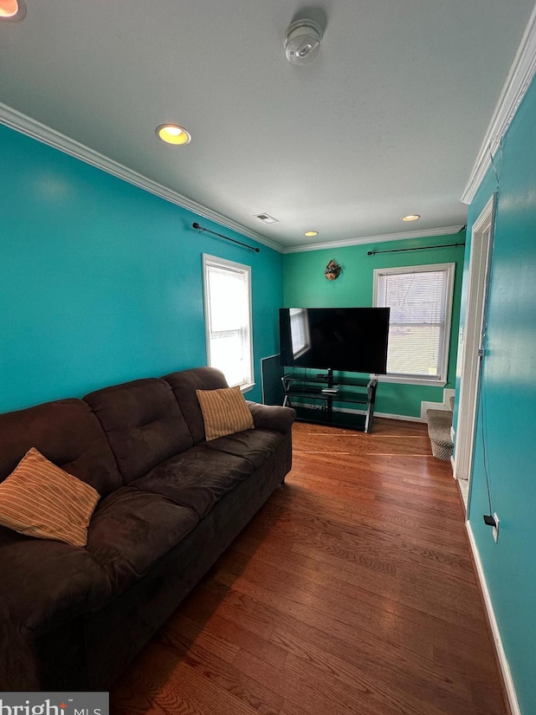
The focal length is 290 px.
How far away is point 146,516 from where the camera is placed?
1.34m

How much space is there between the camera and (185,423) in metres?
2.20

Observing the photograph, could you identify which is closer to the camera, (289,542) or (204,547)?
(204,547)

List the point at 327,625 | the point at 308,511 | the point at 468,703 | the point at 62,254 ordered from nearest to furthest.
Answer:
1. the point at 468,703
2. the point at 327,625
3. the point at 62,254
4. the point at 308,511

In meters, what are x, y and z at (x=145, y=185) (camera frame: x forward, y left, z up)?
(2.24, 0.95, 1.33)

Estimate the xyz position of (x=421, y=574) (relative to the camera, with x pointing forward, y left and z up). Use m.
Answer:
(1.63, -0.88, -1.25)

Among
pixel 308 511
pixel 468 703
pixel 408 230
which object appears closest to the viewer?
pixel 468 703

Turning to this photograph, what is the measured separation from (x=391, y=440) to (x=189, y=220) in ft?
10.6

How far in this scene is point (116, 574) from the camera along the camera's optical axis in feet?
3.49

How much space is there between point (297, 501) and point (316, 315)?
233cm

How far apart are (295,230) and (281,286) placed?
3.47 feet

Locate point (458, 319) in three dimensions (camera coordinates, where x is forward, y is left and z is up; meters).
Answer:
(3.56, -2.35, 0.47)

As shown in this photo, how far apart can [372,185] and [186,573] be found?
2938 mm

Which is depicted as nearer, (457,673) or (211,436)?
(457,673)

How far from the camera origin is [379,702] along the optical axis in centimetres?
108

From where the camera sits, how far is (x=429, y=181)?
2306 millimetres

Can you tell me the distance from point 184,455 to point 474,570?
1.90m

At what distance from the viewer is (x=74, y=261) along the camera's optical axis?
1817 mm

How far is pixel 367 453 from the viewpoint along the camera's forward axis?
3064 mm

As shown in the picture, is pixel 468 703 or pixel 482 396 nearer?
pixel 468 703

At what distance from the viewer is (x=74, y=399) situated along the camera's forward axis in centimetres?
171

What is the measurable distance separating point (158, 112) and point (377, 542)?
2814mm

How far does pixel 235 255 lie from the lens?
335cm
